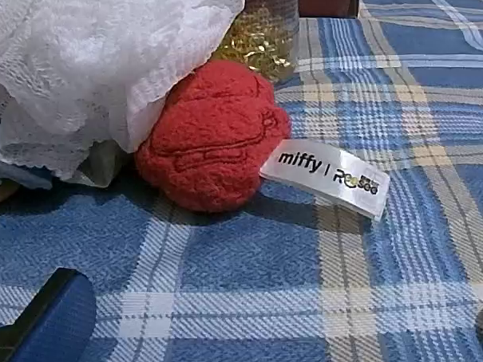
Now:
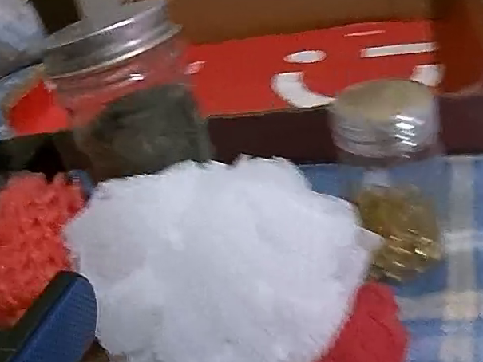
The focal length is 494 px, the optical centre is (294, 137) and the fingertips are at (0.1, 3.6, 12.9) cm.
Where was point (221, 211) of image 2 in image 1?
out of view
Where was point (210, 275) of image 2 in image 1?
out of view
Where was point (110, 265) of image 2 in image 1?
out of view
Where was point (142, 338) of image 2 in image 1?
[15, 23]
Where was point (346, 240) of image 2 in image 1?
out of view
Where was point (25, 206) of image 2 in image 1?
out of view
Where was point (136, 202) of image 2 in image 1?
out of view
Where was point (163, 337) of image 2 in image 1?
[38, 17]
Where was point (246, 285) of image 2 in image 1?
out of view
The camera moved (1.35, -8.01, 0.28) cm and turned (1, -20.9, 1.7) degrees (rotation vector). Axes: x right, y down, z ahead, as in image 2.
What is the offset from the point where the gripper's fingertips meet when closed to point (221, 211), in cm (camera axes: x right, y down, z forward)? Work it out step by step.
Match in image 1: out of view, so can't triangulate
Depth by eye ≈ 13.0 cm
Right of the camera = (x - centre x) · depth / focal length = (221 - 294) · 13.0 / 494 = -1.9 cm
Down from the camera = (y - centre y) · depth / focal length = (211 - 137) · 13.0 / 494 = 1.9 cm
Offset = (right, down, depth) - fingertips = (-1.9, 1.9, 13.0) - (0.1, 3.6, 12.9) = (-2.0, -1.7, 0.1) cm
Is that point where the fingertips would close? maybe
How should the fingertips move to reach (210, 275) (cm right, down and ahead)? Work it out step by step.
Match in image 1: out of view, so can't triangulate
Depth by eye ≈ 12.2 cm
Right of the camera ≈ -2.2 cm
Down from the camera ≈ 3.5 cm
Offset = (right, down, depth) - fingertips = (-2.2, 3.5, 12.2) - (0.1, 3.6, 12.9) = (-2.3, -0.1, -0.7) cm
Is that point where the fingertips would close? maybe
